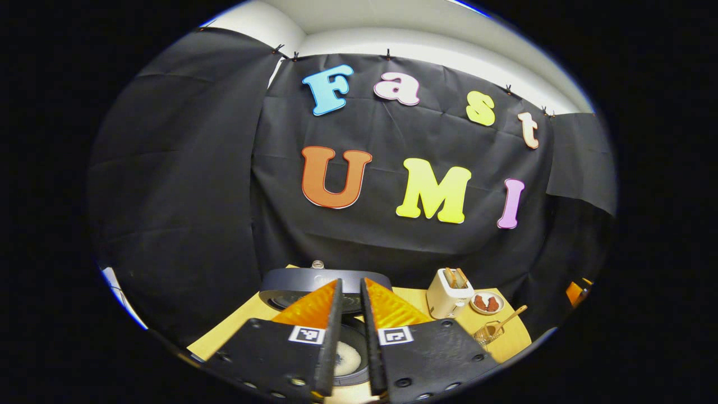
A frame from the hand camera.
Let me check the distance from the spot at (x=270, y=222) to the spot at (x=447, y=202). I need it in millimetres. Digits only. 855
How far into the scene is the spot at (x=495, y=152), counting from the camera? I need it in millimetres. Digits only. 666
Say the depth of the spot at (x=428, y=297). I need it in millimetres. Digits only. 579
